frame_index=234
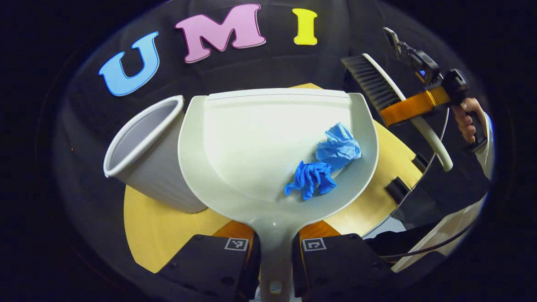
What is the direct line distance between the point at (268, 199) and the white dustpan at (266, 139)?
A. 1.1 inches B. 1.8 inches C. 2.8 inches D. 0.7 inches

C.

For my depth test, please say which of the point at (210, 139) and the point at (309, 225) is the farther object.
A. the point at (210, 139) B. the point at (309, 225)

A.

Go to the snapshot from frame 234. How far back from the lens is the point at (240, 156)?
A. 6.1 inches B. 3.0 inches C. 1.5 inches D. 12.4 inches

A.

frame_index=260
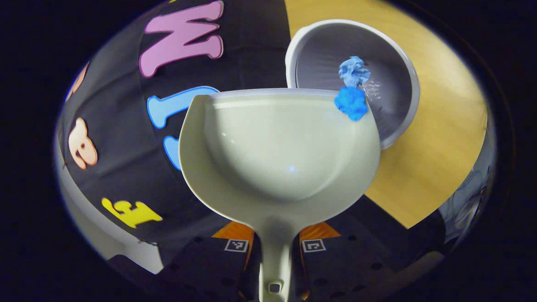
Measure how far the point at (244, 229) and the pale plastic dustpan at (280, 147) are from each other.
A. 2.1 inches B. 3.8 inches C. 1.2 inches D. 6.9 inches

B.

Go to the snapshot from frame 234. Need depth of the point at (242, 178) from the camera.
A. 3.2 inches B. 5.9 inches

B.

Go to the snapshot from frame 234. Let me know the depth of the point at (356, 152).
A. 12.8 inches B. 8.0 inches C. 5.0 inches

C.

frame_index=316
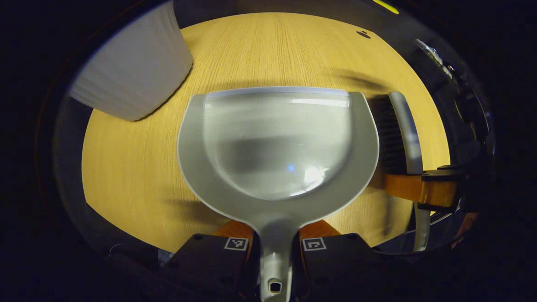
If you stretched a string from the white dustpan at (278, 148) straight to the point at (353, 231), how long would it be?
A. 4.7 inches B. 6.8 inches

B.

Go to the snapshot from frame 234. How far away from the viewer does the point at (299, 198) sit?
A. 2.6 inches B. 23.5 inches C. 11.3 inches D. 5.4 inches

D.

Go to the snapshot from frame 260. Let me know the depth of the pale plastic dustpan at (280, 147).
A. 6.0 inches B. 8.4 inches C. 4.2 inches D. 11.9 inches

A.

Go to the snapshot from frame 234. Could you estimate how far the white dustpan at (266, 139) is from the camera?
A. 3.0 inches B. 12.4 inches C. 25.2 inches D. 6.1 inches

D.

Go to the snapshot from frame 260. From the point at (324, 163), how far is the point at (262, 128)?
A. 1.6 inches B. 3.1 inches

B.

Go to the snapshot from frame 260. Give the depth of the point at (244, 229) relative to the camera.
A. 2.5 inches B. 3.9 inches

B.

